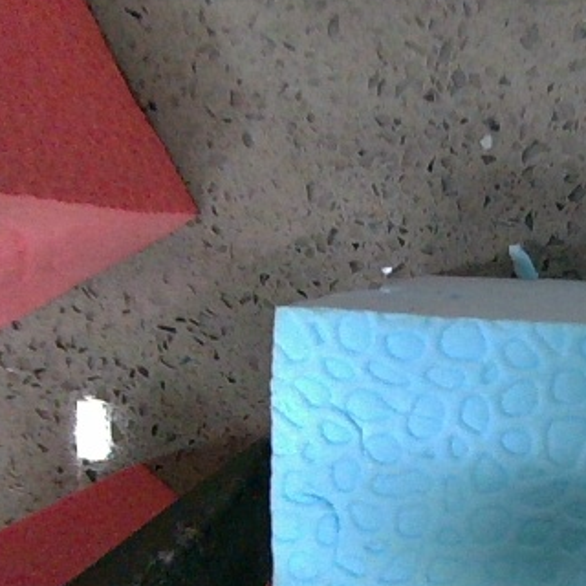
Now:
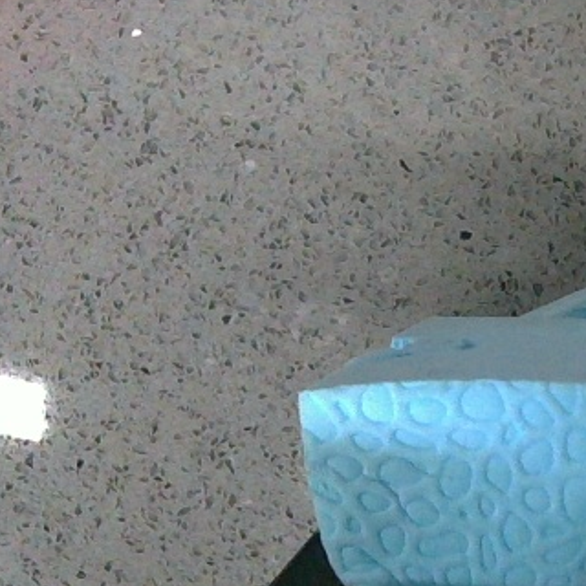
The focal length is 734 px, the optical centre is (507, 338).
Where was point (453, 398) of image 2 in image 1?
moved
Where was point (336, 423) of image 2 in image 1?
moved
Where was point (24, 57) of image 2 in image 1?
out of view
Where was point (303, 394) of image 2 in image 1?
moved
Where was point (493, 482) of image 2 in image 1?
moved
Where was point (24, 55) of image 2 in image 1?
out of view
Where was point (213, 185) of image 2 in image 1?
out of view
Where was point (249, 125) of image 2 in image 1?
out of view
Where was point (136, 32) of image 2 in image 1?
out of view
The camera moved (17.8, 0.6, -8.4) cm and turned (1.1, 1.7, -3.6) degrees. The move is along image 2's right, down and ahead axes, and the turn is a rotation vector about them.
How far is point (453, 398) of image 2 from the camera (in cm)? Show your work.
In image 1: it moved, so can't triangulate
Depth by eye ≈ 6.7 cm
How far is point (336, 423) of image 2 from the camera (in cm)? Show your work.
In image 1: it moved, so can't triangulate
Depth by eye ≈ 6.8 cm
